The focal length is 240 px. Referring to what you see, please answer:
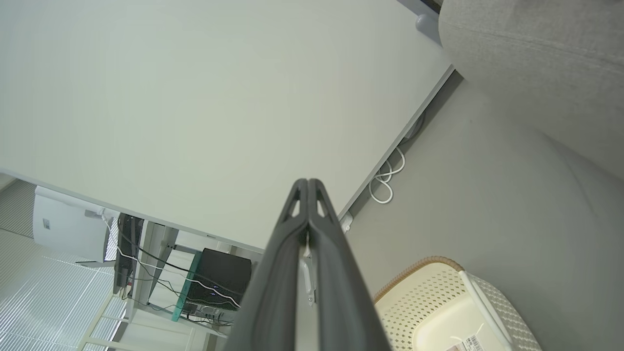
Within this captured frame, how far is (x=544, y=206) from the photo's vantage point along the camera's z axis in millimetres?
420

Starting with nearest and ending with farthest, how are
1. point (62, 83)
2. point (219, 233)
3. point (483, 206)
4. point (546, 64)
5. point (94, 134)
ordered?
point (546, 64)
point (483, 206)
point (62, 83)
point (94, 134)
point (219, 233)

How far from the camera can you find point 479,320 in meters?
0.437

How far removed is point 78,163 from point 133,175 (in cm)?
16.9

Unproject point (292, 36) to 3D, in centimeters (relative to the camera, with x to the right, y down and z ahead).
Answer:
(-4.3, -34.7, 60.1)

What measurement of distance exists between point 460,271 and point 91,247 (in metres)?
1.410

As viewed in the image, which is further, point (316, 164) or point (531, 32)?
point (316, 164)

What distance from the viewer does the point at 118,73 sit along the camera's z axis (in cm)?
61.0

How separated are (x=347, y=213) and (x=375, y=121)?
412 millimetres

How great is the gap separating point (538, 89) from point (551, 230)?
328 millimetres

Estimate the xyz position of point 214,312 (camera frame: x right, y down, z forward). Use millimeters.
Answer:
(-687, 1005, 1697)

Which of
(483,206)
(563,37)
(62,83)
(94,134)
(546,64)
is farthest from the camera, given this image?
(94,134)

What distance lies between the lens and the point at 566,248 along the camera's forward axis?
0.369 meters

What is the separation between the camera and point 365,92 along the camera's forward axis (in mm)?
692

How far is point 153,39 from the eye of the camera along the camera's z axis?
22.72 inches

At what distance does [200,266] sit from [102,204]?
4.020 feet

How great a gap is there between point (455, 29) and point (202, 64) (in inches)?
22.60

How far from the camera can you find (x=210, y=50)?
602mm

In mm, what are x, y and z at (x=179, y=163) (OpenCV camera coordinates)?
(-421, -32, 767)

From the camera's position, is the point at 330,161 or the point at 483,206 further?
the point at 330,161

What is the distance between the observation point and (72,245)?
1.024m

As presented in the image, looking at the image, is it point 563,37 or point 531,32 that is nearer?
point 563,37

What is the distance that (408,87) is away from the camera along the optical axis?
694mm
